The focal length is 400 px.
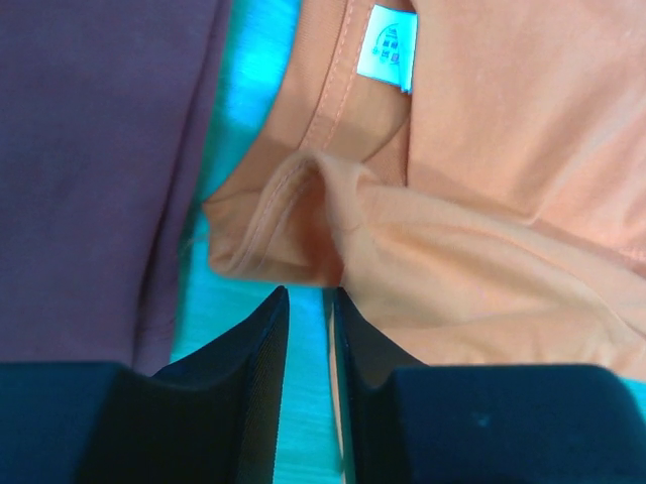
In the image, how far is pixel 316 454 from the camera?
0.217 m

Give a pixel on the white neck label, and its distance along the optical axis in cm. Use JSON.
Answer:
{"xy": [389, 47], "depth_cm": 15.9}

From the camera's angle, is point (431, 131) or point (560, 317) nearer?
point (431, 131)

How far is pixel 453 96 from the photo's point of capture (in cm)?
16.7

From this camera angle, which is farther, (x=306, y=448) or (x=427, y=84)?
(x=306, y=448)

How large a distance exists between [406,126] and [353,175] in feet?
0.117

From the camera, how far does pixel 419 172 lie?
6.89 inches

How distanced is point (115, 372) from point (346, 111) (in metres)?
0.150

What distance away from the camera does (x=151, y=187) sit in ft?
0.462

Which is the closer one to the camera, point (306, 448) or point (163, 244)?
point (163, 244)

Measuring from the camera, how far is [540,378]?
3.3 cm

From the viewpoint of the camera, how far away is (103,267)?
145mm

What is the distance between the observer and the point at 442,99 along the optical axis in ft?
0.545

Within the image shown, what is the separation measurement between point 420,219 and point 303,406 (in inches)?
4.52

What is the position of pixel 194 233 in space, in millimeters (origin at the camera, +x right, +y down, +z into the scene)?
(-57, -6, 173)

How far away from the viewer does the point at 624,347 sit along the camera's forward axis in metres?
0.221

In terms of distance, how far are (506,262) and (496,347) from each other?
5.5 centimetres

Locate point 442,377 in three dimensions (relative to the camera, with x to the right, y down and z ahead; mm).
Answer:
(10, 11, 33)
